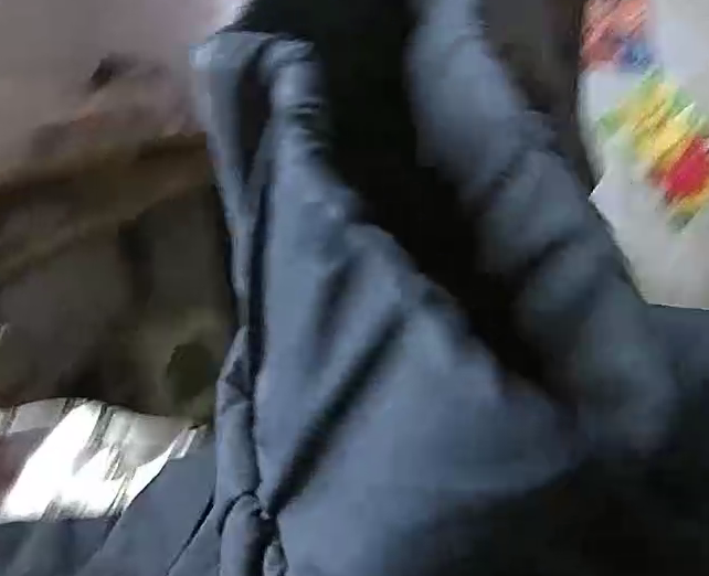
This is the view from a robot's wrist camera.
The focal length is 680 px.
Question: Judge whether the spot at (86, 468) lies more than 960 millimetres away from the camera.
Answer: Nope.

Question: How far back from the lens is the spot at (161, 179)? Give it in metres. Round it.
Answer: 1.44 metres.

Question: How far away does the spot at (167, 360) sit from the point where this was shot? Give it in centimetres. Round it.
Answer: 149 centimetres.

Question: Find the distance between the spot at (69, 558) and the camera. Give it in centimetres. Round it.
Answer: 38 centimetres.

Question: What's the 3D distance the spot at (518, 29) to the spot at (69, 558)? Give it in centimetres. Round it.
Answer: 91 centimetres.

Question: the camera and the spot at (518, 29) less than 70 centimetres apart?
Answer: Nope.

